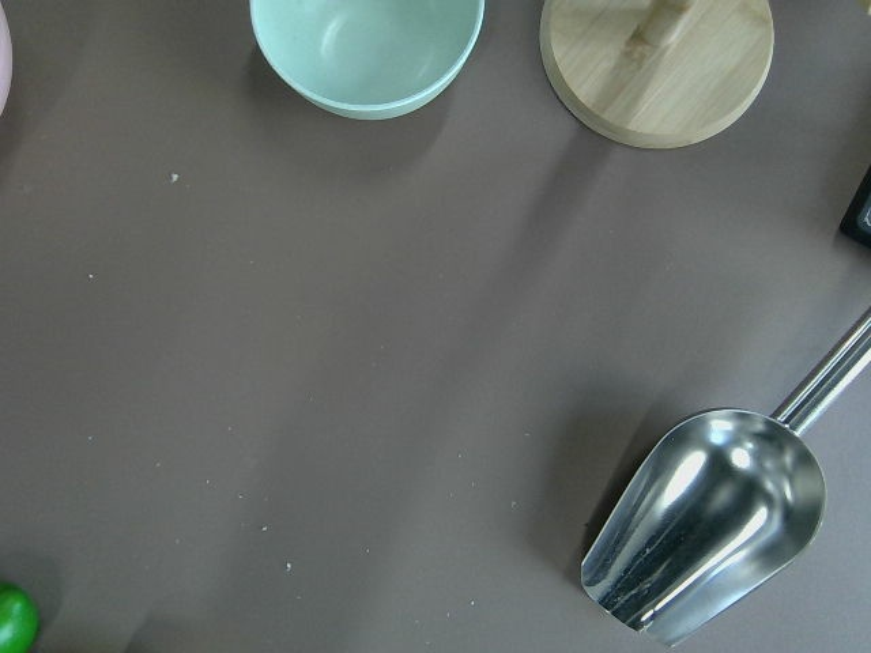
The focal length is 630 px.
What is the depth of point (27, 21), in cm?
42.0
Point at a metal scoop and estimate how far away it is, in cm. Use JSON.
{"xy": [721, 506], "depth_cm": 36.9}
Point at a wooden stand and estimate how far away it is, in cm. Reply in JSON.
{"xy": [660, 74], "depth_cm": 40.1}
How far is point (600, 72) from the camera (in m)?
0.40
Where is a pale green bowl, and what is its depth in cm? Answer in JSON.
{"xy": [370, 60], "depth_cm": 41.0}
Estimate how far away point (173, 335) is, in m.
0.40
